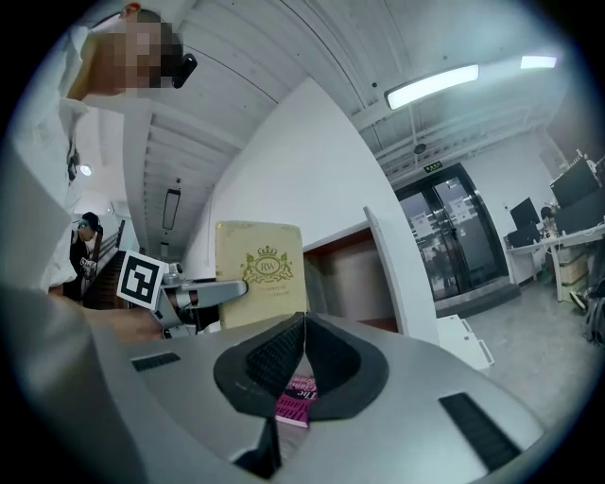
Range to the surface at (421, 189)? Give it in cm. Number only. 235
Is the surface at (402, 279) nearer the camera than the surface at (208, 190), or is it the reverse? surface at (402, 279)
What depth does the camera see the surface at (208, 253) at? Give it in cm. Number only. 163
How far is the surface at (209, 243) from where the picture was taken? Give it in cm. Number only. 165
What's the camera depth reading for the surface at (214, 220)? Give it in cm. Number only. 163
In this picture, how far from the camera is the surface at (268, 122)? Give it in cm. Number only. 114
